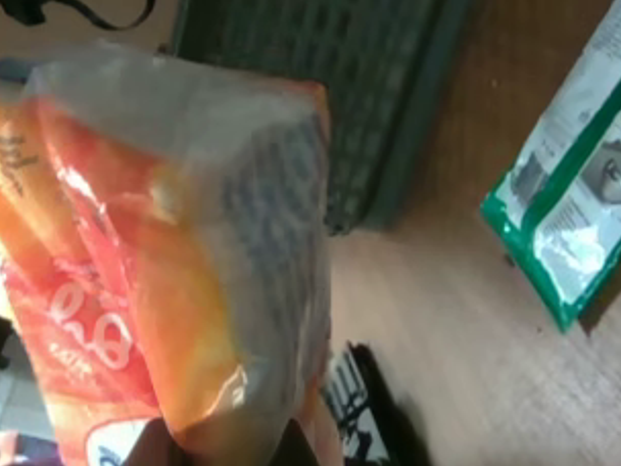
<question>I'm wondering how far the crinkled packet at (x=148, y=238) is from the point at (x=164, y=428). (Unit: inches)</question>
<answer>Approximately 1.0 inches.</answer>
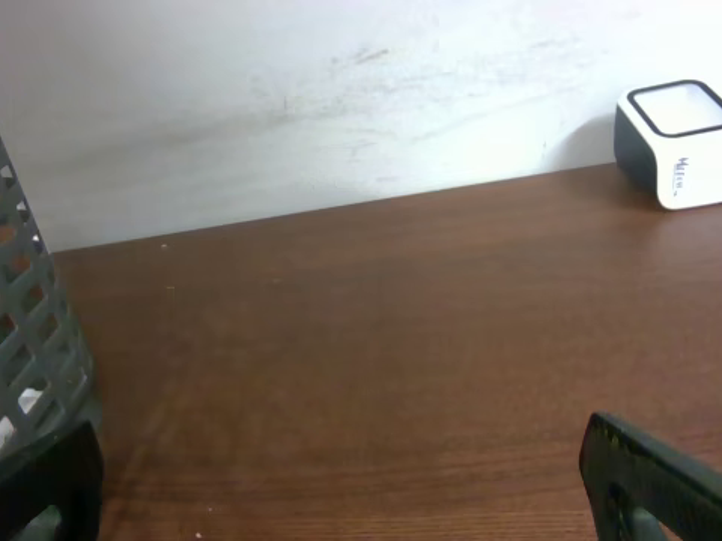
<question>I'm wondering how far the white scuffed wall at (x=312, y=104) is from the point at (x=707, y=259). (Unit: inches)</question>
<answer>Approximately 16.8 inches.</answer>
